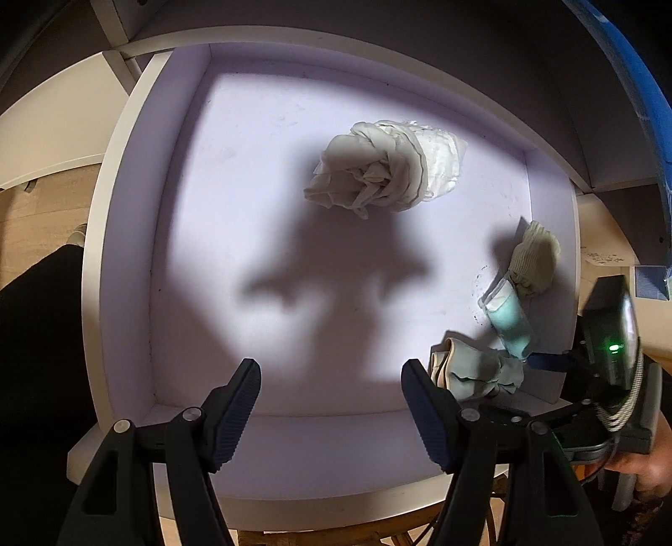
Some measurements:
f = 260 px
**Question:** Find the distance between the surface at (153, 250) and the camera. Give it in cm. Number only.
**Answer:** 19.3

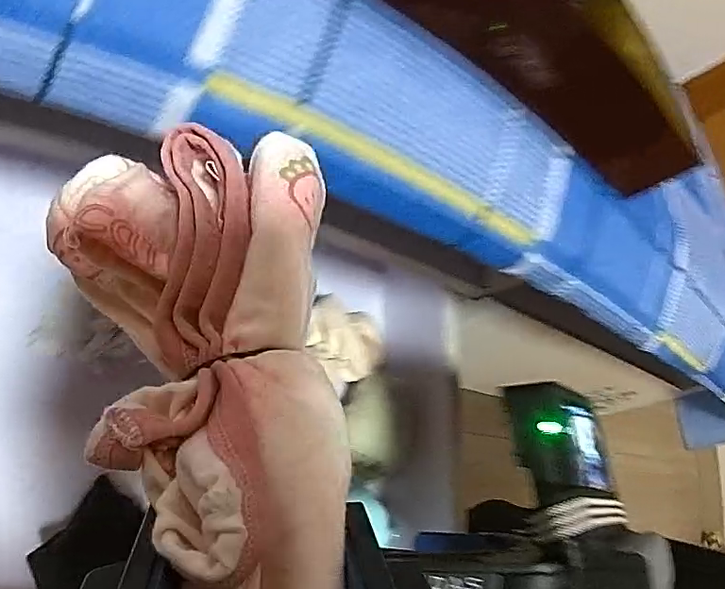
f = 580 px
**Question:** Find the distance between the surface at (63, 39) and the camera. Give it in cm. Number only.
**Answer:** 15.8

